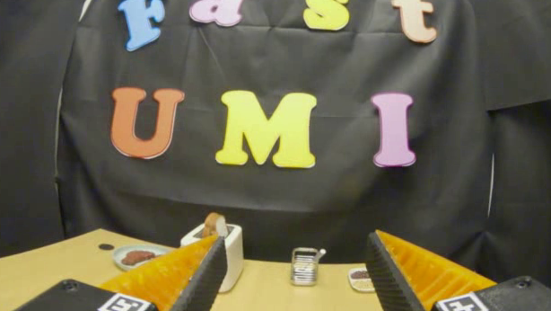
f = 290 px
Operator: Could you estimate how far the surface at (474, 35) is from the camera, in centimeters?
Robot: Roughly 96.2 centimeters
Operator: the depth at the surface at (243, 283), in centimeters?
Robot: Roughly 72.0 centimeters
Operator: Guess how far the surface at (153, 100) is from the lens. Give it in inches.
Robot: Roughly 42.3 inches
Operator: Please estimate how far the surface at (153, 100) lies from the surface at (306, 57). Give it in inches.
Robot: Roughly 24.7 inches
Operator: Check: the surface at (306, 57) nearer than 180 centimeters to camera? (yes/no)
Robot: Yes
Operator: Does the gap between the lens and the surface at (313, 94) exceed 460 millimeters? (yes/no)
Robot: Yes
